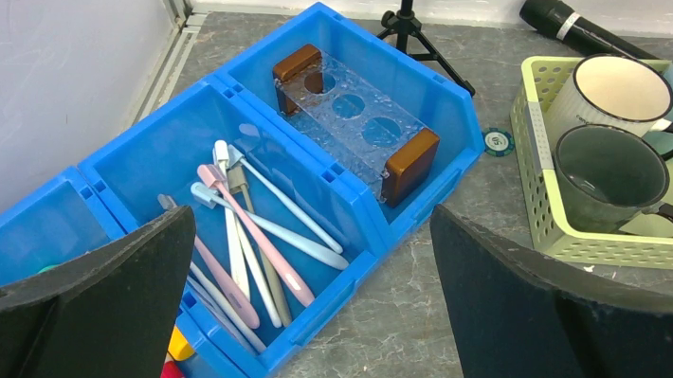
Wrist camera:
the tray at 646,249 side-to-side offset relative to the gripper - 11.3 in to the right
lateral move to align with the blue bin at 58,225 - 9.2 in to the left
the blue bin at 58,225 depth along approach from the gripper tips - 4.5 in
